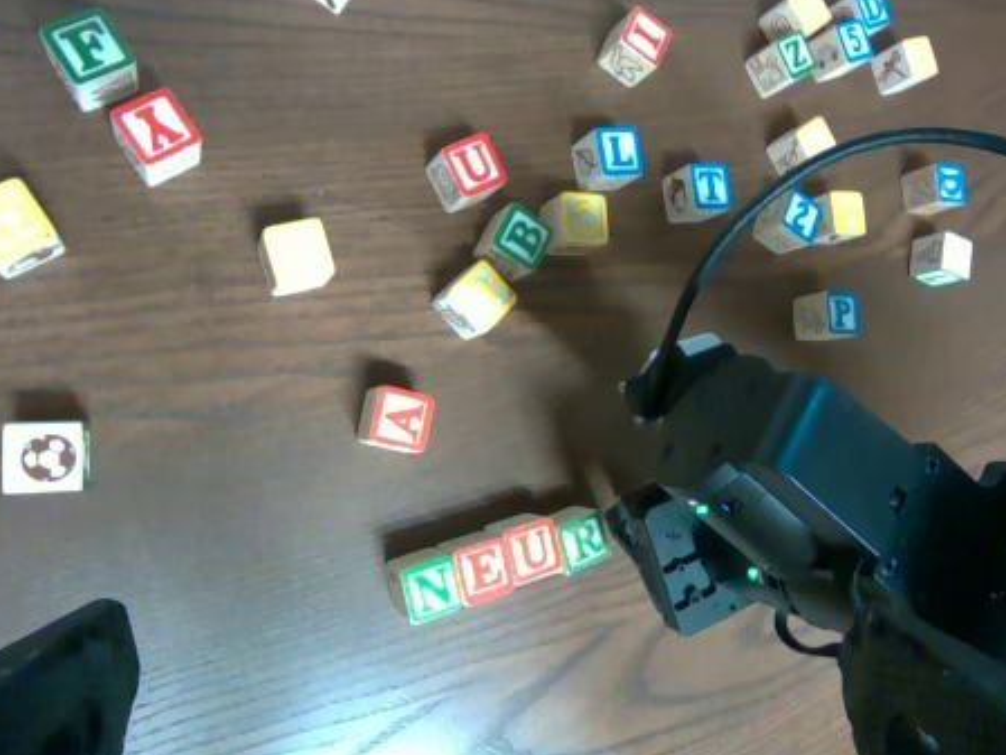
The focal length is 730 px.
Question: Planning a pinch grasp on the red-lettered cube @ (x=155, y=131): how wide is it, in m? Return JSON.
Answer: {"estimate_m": 0.034}

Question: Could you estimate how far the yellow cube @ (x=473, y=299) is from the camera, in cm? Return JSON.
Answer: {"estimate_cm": 39.5}

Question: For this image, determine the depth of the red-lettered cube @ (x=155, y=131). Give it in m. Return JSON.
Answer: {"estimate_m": 0.340}

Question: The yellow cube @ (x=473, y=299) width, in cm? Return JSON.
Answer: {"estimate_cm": 3.8}

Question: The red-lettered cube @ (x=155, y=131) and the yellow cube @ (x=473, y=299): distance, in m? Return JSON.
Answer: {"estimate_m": 0.174}

